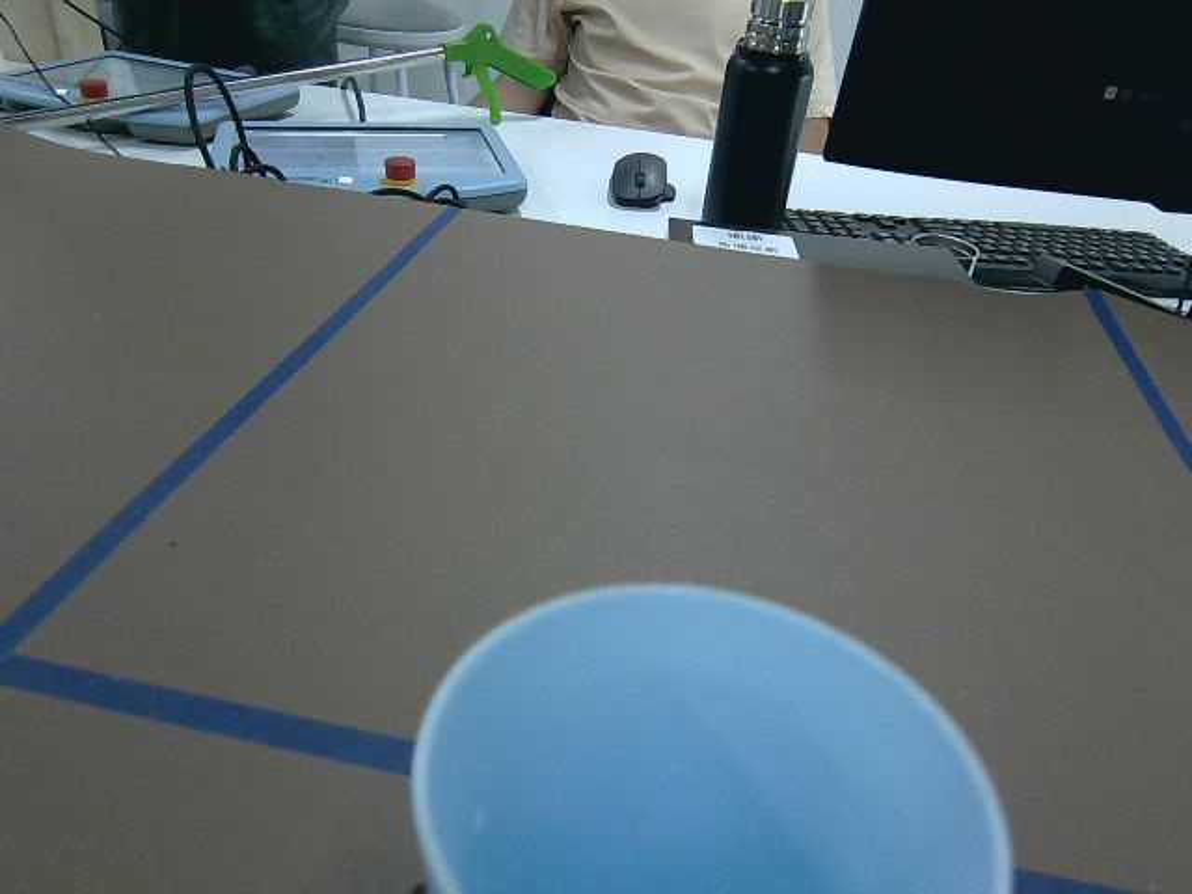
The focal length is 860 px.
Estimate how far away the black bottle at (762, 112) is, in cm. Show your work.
Actual size ≈ 6.7 cm
Edges: (721, 105), (804, 120)
Size in pixels = √((804 − 721)² + (120 − 105)²) = 84 px
Depth = focal length × actual size ÷ size in pixels = 860 × 6.7 ÷ 84 = 68.6 cm
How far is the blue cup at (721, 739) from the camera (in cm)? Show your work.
Actual size ≈ 9.5 cm
Edges: (419, 739), (963, 739)
Size in pixels = 963 − 419 = 544 px
Depth = focal length × actual size ÷ size in pixels = 860 × 9.5 ÷ 544 = 15.0 cm
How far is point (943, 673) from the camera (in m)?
0.27
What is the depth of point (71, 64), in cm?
104.7
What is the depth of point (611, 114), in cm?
134.0
